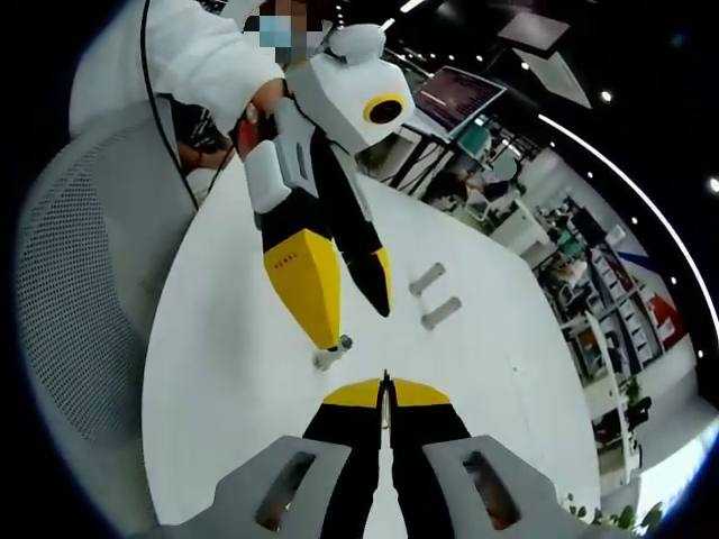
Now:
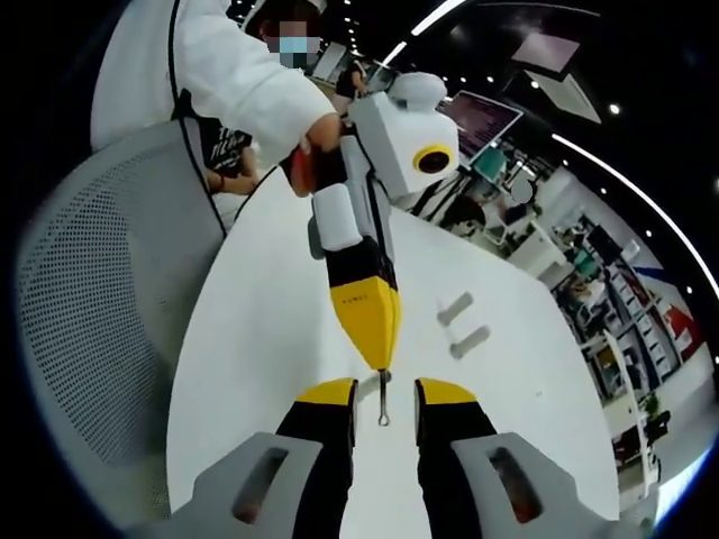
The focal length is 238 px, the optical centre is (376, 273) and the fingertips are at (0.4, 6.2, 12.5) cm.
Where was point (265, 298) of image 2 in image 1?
[233, 270]
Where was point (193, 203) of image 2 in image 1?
[165, 180]
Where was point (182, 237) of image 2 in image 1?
[154, 214]
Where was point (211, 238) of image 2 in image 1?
[183, 214]
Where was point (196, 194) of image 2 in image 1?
[168, 171]
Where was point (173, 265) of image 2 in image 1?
[148, 243]
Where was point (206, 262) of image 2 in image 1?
[177, 237]
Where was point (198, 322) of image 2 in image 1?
[169, 298]
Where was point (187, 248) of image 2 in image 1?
[160, 225]
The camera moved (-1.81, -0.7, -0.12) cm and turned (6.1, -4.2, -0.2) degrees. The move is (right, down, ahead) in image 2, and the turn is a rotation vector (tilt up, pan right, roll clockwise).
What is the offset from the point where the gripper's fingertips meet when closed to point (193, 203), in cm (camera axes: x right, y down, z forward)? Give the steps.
Same point in image 1: (165, 180)
Lens distortion: too large to triangulate
Depth by eye ≈ 19.8 cm
Right of the camera ≈ -20.4 cm
Down from the camera ≈ -7.8 cm
Offset = (right, down, depth) - fingertips = (-20.4, -7.8, 19.8) - (0.4, 6.2, 12.5) = (-20.8, -14.0, 7.3) cm
Between the fingers? no
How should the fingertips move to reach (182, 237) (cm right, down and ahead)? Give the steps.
Same point in image 1: (154, 214)
Lens distortion: too large to triangulate
Depth by eye ≈ 18.6 cm
Right of the camera ≈ -20.5 cm
Down from the camera ≈ -3.8 cm
Offset = (right, down, depth) - fingertips = (-20.5, -3.8, 18.6) - (0.4, 6.2, 12.5) = (-20.9, -10.0, 6.1) cm
Between the fingers? no
